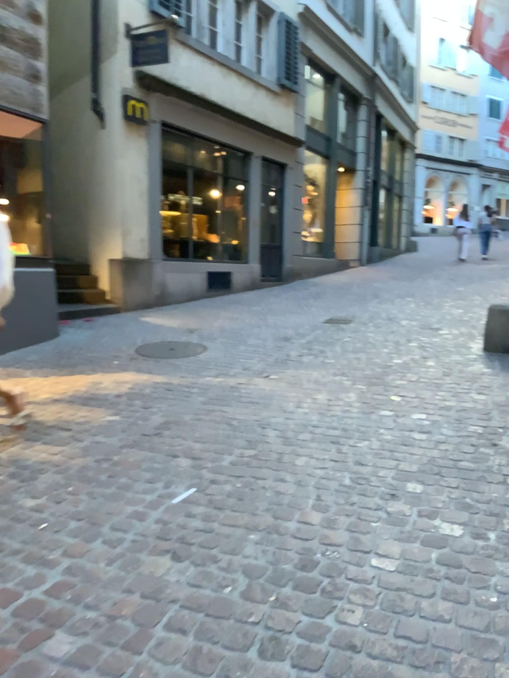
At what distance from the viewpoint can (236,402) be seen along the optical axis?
387 centimetres

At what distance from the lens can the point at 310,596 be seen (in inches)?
71.7

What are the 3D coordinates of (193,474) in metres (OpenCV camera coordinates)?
(-0.29, 0.69, 2.77)

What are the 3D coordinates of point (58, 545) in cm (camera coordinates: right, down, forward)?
(-74, 82, 217)

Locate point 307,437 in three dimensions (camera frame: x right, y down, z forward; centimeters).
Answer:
(30, 59, 319)

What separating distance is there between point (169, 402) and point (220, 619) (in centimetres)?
228

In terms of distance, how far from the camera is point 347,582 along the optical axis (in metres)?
1.88

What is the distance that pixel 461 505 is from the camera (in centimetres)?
233

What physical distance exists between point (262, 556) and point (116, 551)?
0.55 metres

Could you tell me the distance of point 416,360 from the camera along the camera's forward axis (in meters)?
4.70

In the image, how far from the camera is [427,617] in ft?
5.60

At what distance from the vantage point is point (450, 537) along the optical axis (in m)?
2.11

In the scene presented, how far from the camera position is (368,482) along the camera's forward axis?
260cm

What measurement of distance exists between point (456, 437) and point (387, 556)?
1211 millimetres

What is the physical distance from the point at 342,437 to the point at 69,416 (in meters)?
1.75

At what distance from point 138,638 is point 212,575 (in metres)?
0.36

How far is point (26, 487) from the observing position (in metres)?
2.68

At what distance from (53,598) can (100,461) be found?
1.13 m
